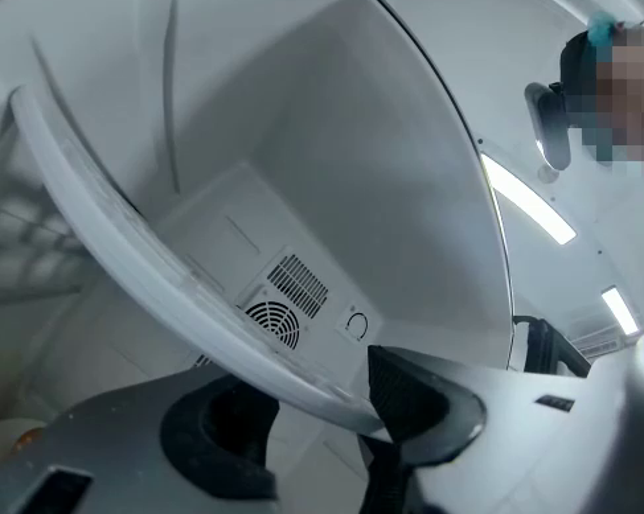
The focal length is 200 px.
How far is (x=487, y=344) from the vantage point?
0.648 feet

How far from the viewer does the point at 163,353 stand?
155 millimetres

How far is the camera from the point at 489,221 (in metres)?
0.120

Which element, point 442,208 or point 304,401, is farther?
point 442,208

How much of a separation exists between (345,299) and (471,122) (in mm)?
1997

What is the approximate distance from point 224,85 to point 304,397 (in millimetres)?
148

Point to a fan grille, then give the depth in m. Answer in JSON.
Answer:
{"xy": [278, 315], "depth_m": 0.228}

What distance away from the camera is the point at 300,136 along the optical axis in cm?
15.8

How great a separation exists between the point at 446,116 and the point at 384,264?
16.8 centimetres

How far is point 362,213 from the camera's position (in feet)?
0.624

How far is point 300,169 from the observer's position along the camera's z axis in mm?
190

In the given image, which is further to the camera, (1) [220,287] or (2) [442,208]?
(1) [220,287]

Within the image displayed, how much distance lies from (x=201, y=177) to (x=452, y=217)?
8.78 inches

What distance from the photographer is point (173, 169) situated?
0.115 metres

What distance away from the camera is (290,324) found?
23.5 centimetres

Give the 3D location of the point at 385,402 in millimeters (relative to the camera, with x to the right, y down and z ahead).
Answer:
(29, 66, 78)

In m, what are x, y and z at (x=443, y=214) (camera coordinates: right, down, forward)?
(0.095, -0.032, 0.141)

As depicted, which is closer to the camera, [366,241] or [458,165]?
[458,165]
